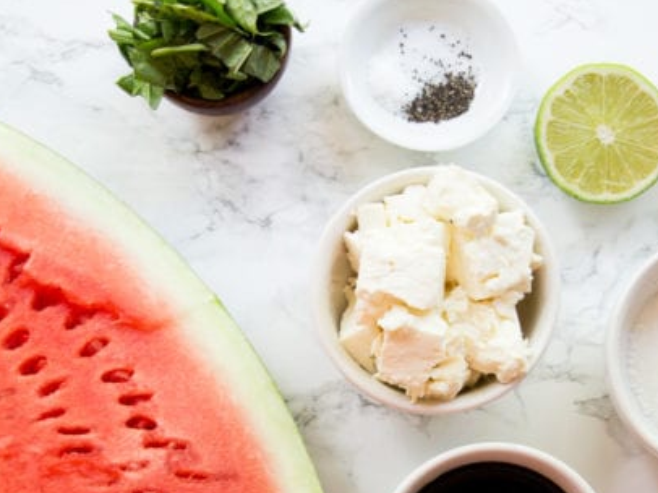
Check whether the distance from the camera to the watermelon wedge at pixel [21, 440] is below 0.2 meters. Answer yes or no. no
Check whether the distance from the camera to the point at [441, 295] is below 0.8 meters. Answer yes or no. yes
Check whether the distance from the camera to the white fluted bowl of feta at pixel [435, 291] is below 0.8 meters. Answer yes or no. yes
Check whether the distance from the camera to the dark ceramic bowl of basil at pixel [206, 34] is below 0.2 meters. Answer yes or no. no
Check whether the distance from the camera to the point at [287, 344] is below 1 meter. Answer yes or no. yes
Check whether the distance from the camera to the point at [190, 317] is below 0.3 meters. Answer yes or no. no
